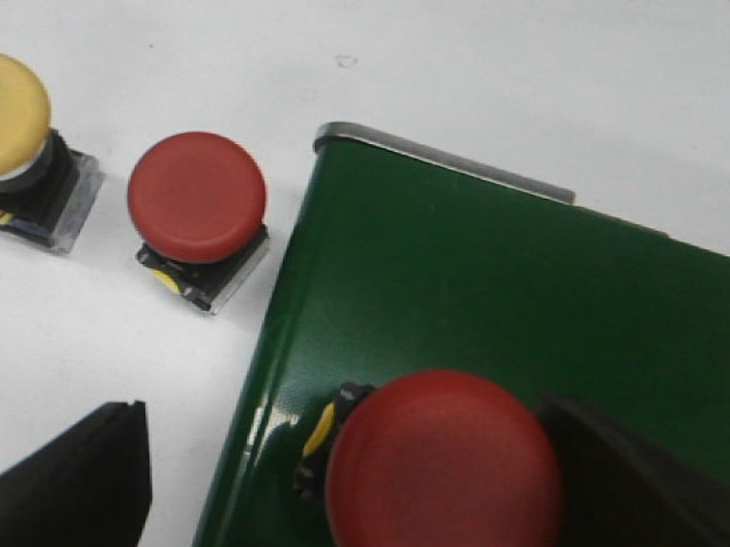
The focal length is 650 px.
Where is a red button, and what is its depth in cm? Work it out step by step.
Location: (446, 494)
Edges: (326, 495), (561, 495)
Apparent span = 561 − 326 = 235 px
Real span ≈ 3.6 cm
Depth = focal length × real span / apparent span = 650 × 3.6 / 235 = 10.0 cm
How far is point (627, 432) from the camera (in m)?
0.094
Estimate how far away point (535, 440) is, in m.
0.101
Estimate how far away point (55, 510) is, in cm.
8.2
